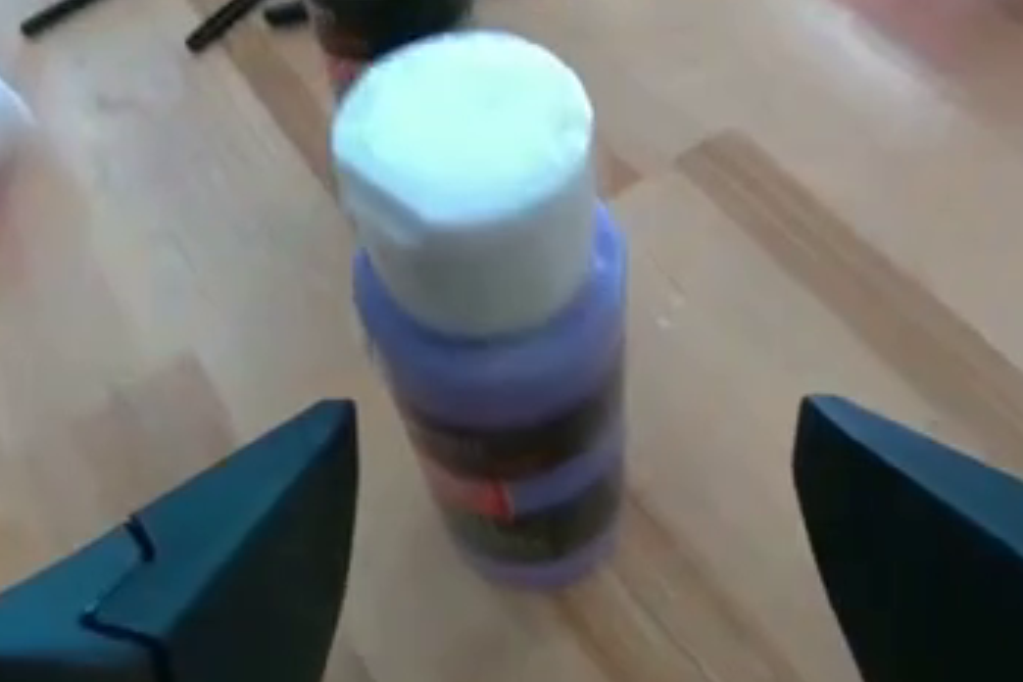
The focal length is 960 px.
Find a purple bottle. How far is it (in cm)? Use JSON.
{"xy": [492, 242], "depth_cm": 9.3}
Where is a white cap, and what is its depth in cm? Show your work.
Location: (465, 116)
Opposite edges: (459, 33), (470, 336)
Size in pixels = sqrt((470 - 459)^2 + (336 - 33)^2) = 303 px
Physical size ≈ 3.2 cm
Depth = focal length * physical size / size in pixels = 960 * 3.2 / 303 = 10.1 cm
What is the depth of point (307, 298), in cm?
21.0
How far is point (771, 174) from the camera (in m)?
0.216
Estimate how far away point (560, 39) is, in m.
0.249
